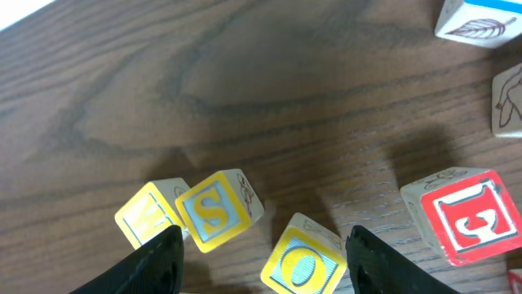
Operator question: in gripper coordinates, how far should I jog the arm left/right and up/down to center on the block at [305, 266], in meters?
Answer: Shift 0.019 m to the right and 0.025 m down.
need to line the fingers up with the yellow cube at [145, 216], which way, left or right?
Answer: Going by the photo, left.
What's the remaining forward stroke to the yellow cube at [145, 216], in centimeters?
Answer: 3.4 cm forward.
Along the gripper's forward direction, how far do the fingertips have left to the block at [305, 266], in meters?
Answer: 0.010 m along the approach axis.
